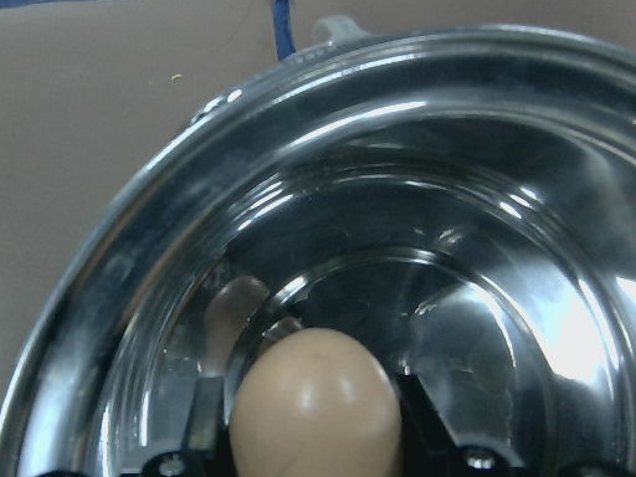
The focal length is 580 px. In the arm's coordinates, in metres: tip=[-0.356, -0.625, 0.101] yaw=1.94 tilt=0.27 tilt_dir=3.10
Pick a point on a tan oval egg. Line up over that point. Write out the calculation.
Tan oval egg: pixel (314, 430)
Going straight down, the gripper lands at: (306, 412)
Gap right in the image ~ -0.004 m
Gap up in the image ~ 0.004 m
Image right, in the arm's axes = (cos(yaw), sin(yaw)) = (cos(1.94), sin(1.94)) = (-0.361, 0.933)
Image up, in the arm's axes = (-sin(yaw), cos(yaw)) = (-0.933, -0.361)
Move = gap right * image right + gap up * image up = -0.004 * (-0.361, 0.933) + 0.004 * (-0.933, -0.361) = (-0.002, -0.005) m
Goal = tip + move = (-0.356, -0.625) + (-0.002, -0.005) = (-0.358, -0.630) m
Length of the move = sqrt((-0.002)**2 + (-0.005)**2) = 0.005 m
Already lined up (within 0.02 m)? 0.005 < 0.02, so yes
